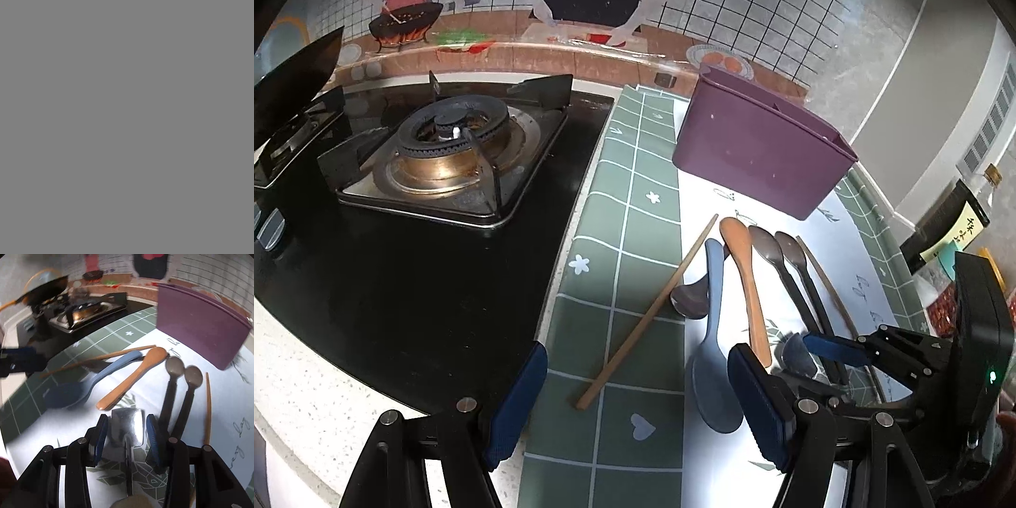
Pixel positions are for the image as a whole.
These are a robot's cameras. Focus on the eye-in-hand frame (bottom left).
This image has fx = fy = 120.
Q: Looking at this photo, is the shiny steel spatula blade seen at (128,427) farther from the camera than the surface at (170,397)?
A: nope
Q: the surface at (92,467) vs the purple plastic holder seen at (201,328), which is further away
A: the purple plastic holder seen at (201,328)
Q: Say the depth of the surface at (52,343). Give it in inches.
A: 8.8 inches
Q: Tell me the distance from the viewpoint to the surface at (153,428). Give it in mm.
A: 93 millimetres
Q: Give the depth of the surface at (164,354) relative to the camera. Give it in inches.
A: 7.4 inches
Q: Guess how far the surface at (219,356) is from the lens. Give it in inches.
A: 6.4 inches
